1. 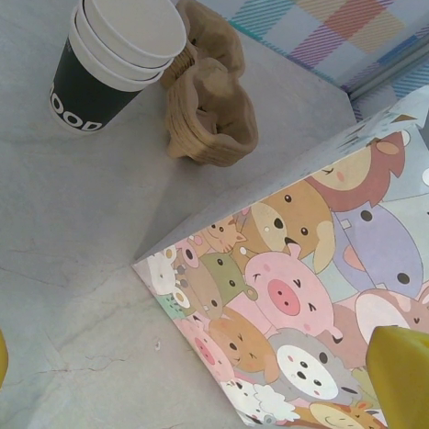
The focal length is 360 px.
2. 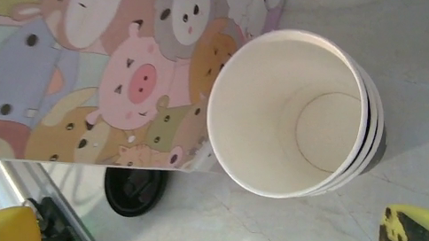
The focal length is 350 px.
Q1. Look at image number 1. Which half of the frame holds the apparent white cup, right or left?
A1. left

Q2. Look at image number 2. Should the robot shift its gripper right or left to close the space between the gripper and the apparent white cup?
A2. right

